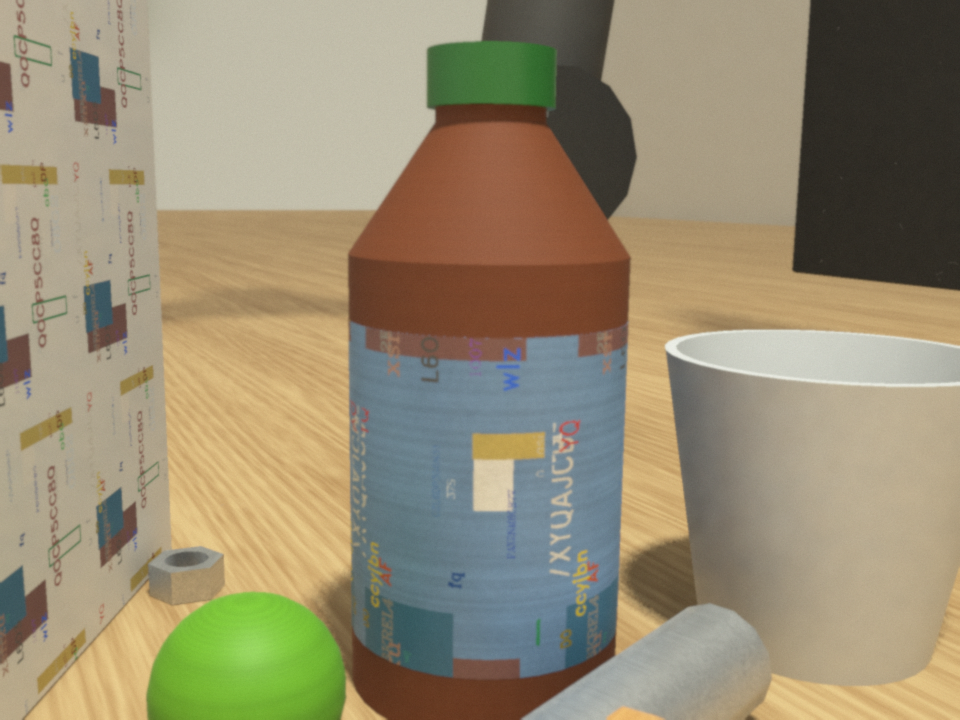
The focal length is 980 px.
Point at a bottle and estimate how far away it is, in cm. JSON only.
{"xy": [485, 407], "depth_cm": 20.7}
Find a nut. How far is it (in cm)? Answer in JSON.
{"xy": [186, 575], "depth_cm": 29.0}
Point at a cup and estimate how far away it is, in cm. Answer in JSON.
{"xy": [823, 493], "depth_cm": 23.2}
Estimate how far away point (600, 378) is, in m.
0.22
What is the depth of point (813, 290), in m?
1.23
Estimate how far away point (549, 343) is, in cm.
20.8
